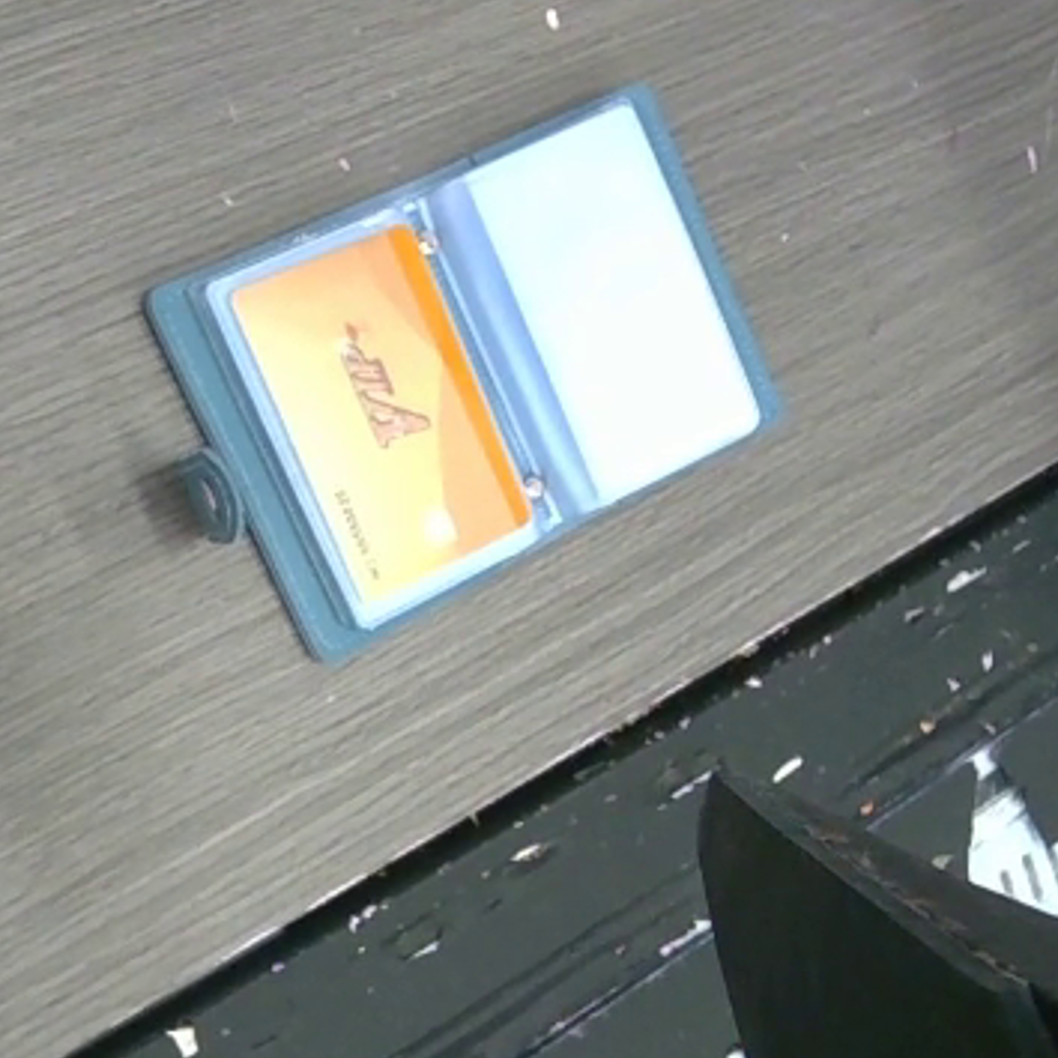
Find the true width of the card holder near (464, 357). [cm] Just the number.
9.9
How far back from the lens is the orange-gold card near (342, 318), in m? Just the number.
0.328
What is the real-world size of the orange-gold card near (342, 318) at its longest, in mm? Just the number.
85
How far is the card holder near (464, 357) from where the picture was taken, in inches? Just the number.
13.4
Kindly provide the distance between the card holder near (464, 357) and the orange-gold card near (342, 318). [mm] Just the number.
35
